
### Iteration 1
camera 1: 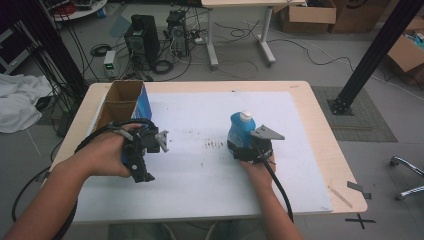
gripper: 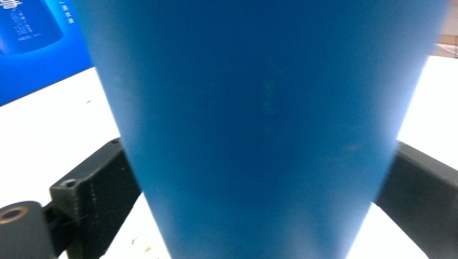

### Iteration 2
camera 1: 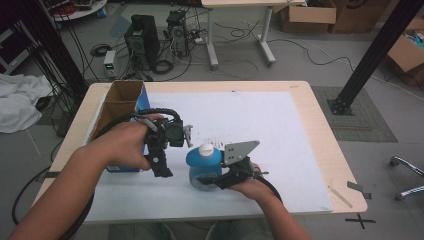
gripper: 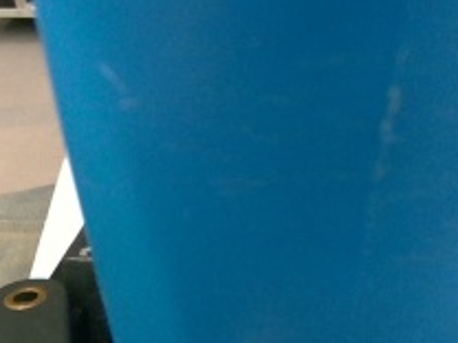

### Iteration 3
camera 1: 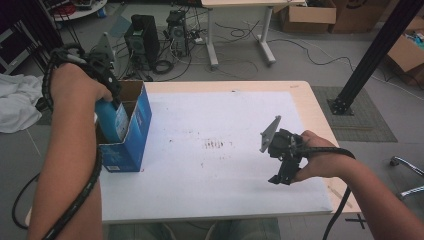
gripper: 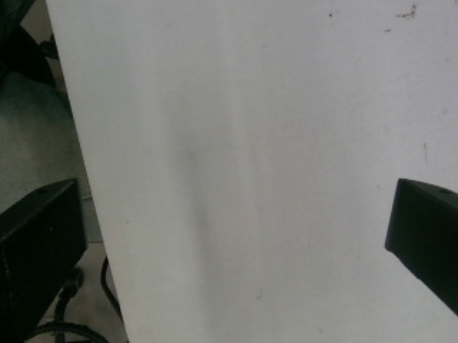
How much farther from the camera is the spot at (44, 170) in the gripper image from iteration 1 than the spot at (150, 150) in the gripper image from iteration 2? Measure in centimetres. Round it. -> 14 cm
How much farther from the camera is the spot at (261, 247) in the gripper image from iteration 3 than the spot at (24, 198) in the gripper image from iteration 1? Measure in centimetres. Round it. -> 6 cm
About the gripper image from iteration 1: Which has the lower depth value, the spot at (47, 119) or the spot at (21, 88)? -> The spot at (47, 119)
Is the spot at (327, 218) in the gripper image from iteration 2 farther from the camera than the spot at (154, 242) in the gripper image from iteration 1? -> Nope
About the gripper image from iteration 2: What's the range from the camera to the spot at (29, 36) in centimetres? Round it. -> 204 cm
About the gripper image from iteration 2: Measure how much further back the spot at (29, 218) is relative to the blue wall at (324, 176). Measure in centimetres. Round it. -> 34 cm
